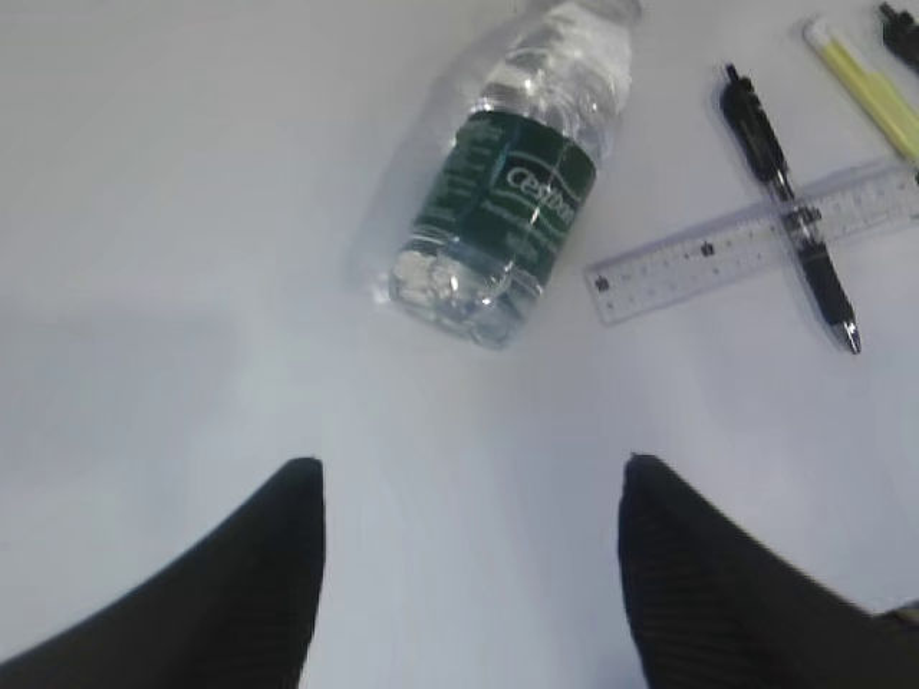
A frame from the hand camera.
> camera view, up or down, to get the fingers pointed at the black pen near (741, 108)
up
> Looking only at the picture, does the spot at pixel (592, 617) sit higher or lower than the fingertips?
lower
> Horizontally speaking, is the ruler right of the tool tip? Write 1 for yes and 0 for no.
1
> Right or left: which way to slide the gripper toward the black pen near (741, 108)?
right
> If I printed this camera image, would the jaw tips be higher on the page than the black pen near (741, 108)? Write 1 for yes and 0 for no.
0
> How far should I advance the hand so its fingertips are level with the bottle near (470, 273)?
approximately 0.153 meters
